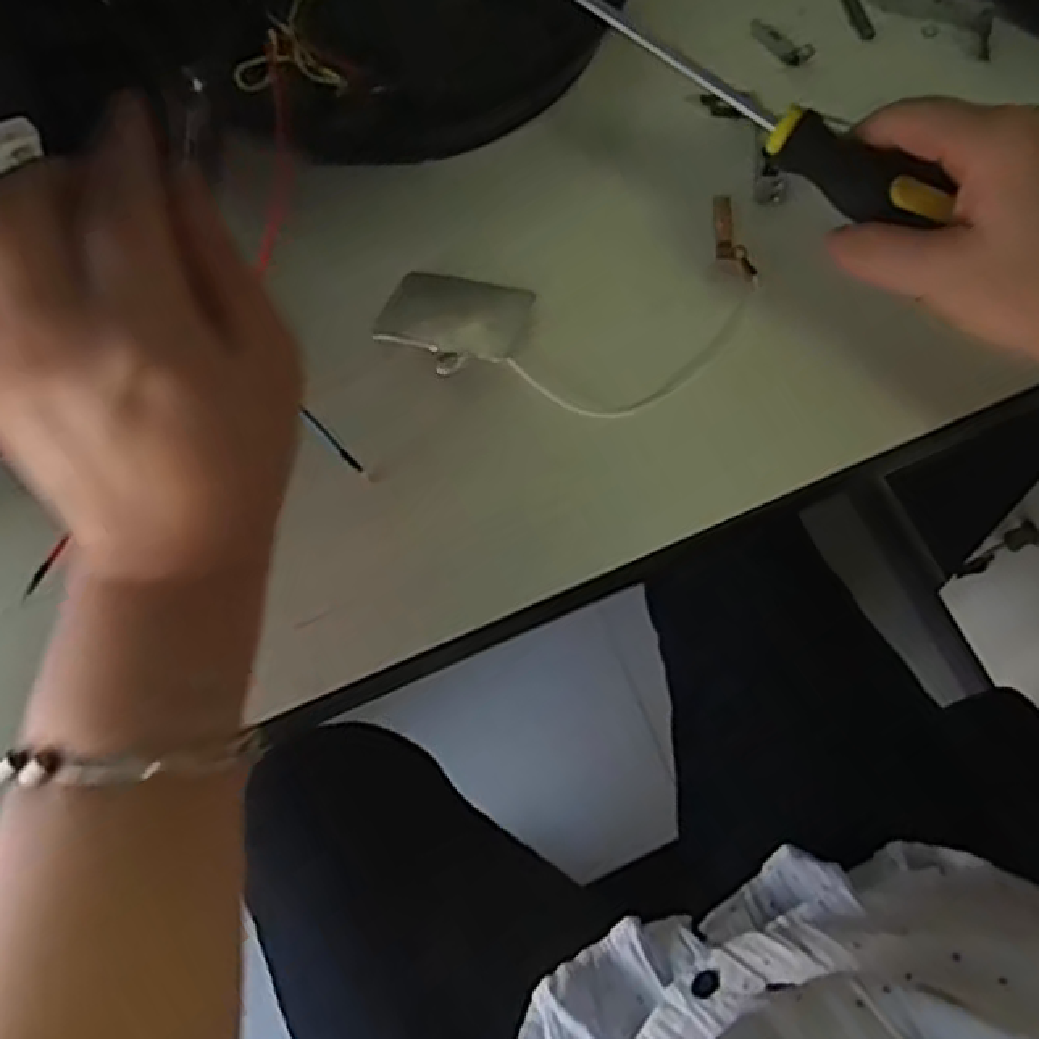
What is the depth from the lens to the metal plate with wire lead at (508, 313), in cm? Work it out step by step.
Edges: (374, 342), (747, 252)
Actual size across the line of sight ≈ 16.3 cm
Size in pixels = √((747 − 374)² + (342 − 252)²) = 384 px
Focal length ≈ 920 px
Depth = focal length × actual size ÷ size in pixels = 920 × 16.3 ÷ 384 = 39.1 cm
